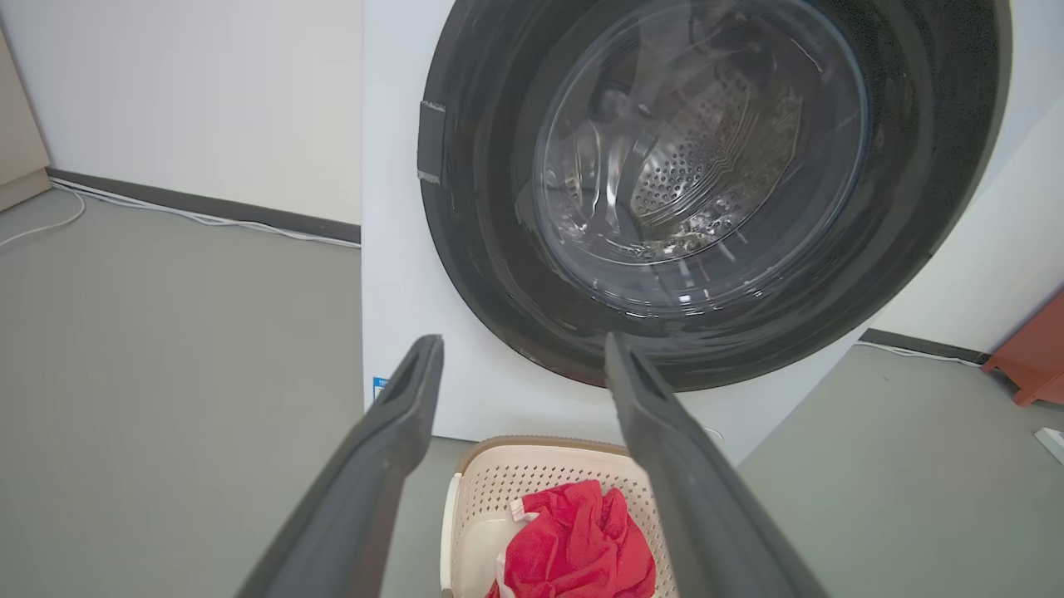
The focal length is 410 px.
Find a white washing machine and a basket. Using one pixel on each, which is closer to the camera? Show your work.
White washing machine: pixel (670, 171), depth ≈ 41.5 cm
Basket: pixel (515, 466), depth ≈ 51.4 cm
Depths: 41.5 < 51.4
Answer: white washing machine
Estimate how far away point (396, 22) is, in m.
0.305
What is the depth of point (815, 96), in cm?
34.8
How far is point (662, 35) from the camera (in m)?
0.321
